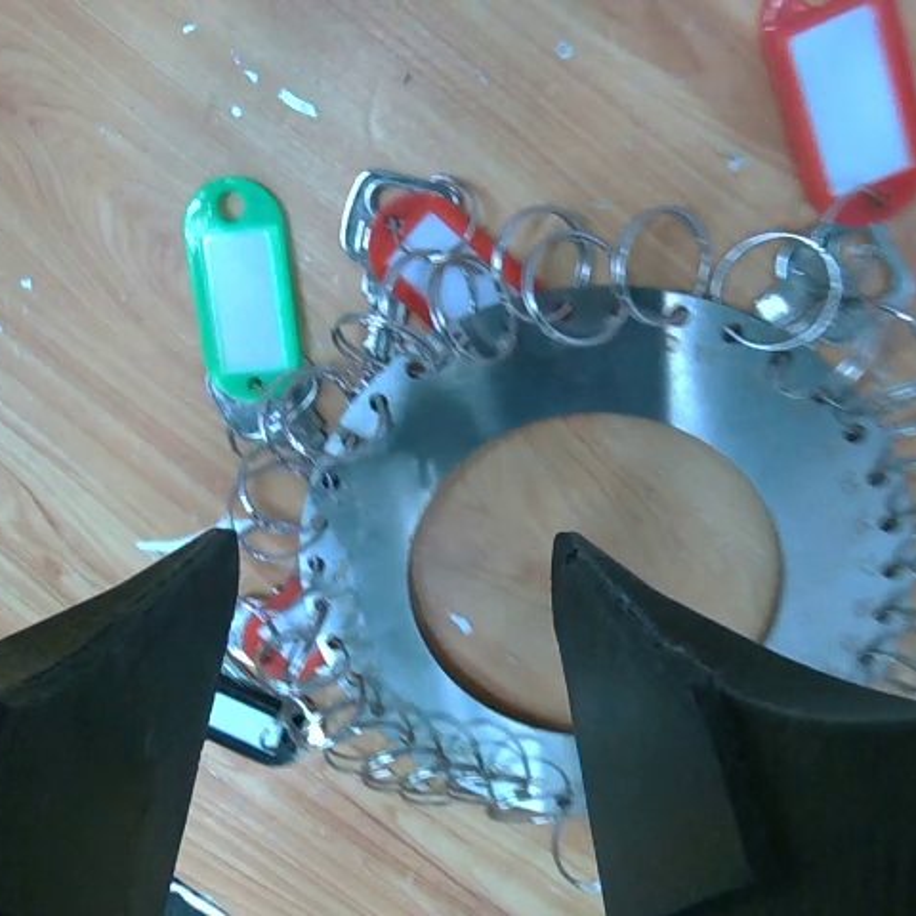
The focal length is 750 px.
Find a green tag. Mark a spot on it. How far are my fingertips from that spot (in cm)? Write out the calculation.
Where the fingertips would meet: pixel (391, 551), depth ≈ 14.9 cm
Green tag: pixel (235, 233), depth ≈ 16.0 cm
Ahead = object depth − fingertip depth = 16.0 − 14.9 = 1.1 cm
Right of the fingertips ≈ -3.4 cm
Down from the fingertips ≈ -6.7 cm
Total distance = √(ahead² + right² + down²) = √(1.1² + (-3.4)² + (-6.7)²) = 7.6 cm
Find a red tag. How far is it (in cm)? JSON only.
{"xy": [838, 62], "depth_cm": 13.3}
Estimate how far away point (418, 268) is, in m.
0.158
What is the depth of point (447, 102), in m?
0.148
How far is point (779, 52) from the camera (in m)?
0.135
